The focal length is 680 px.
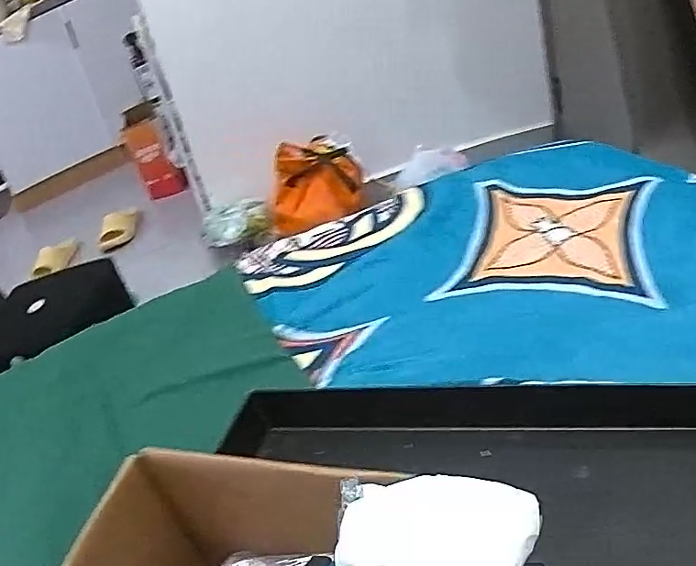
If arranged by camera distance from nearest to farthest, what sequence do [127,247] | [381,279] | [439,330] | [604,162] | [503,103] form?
[439,330] → [381,279] → [604,162] → [503,103] → [127,247]

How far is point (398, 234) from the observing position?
1.880 ft

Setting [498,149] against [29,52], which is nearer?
[498,149]

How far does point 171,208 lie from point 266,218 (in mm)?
634

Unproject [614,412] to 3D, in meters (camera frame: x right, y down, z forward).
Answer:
(0.138, 0.065, 0.333)

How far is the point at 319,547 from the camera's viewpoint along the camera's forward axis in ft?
0.914

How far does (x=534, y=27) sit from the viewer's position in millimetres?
1489

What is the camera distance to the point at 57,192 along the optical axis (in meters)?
2.422

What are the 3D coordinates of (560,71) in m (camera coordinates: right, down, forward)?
(0.480, -0.513, 1.510)

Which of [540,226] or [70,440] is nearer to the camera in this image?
[70,440]

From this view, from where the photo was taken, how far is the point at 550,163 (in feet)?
2.026

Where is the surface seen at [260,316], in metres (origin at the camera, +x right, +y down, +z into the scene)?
(-0.069, 0.026, 0.542)

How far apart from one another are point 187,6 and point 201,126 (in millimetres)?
272

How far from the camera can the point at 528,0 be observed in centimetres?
145.1

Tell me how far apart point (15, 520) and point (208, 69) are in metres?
1.167

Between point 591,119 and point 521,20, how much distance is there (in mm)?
282

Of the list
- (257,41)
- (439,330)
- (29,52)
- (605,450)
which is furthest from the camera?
(29,52)

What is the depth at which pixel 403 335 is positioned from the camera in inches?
18.63

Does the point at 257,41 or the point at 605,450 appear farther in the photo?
the point at 257,41

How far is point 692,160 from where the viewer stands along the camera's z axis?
2.110ft

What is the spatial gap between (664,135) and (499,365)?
40.0 centimetres

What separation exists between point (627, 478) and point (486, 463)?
0.076 m

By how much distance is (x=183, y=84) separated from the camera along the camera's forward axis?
1.427 metres
